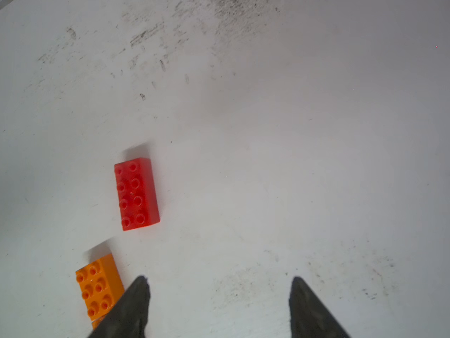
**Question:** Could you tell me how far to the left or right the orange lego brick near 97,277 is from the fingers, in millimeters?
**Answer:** 119 mm to the left

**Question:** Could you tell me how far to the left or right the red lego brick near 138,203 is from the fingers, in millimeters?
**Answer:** 77 mm to the left

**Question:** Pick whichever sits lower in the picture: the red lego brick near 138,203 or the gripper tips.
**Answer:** the gripper tips

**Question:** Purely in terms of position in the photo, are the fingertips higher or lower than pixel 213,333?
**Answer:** higher

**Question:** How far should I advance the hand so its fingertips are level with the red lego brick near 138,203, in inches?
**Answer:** about 5.0 in

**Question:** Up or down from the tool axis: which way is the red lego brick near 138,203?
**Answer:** down

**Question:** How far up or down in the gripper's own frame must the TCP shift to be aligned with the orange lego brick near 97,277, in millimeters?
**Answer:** 123 mm down

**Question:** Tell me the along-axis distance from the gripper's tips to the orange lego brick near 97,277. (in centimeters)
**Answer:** about 10.0 cm

